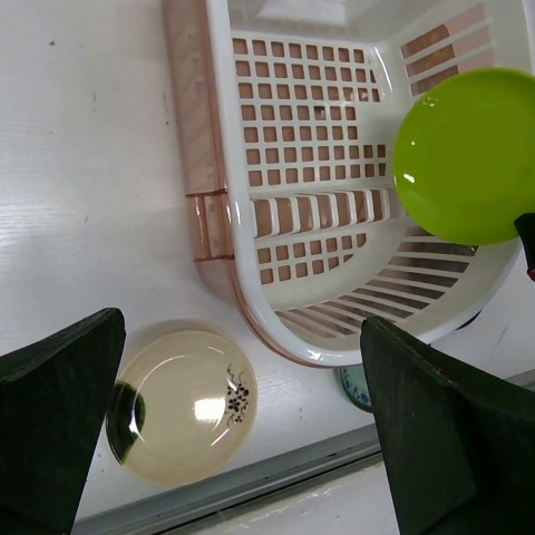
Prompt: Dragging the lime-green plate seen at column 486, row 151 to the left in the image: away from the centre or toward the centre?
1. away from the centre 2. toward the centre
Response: 2.

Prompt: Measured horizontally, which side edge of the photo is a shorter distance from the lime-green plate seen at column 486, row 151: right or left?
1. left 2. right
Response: 2.

